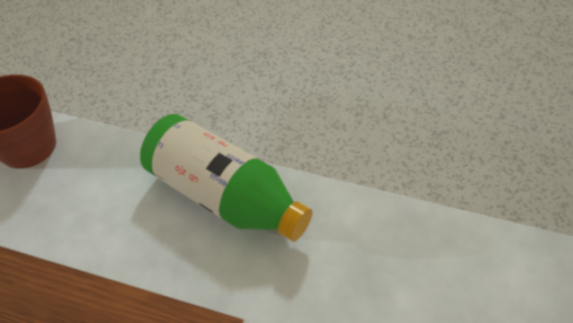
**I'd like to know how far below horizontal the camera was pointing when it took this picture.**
51°

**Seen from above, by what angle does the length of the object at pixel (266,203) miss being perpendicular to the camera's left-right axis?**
52°

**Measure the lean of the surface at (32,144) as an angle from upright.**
11°

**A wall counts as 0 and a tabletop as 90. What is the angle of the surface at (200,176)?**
47°

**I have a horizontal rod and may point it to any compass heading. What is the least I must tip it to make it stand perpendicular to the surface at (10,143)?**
9°

